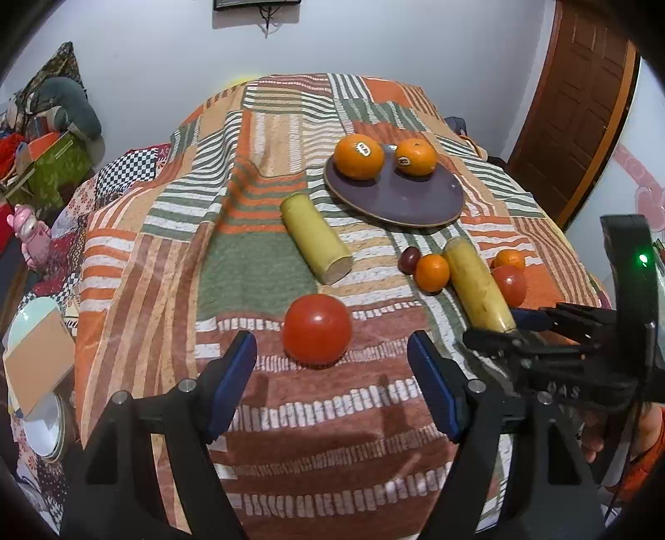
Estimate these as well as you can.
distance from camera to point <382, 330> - 194 mm
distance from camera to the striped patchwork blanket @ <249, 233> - 255 mm
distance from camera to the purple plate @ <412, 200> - 309 mm
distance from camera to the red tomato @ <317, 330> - 156 mm
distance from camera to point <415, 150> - 317 mm
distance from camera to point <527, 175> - 1603 mm
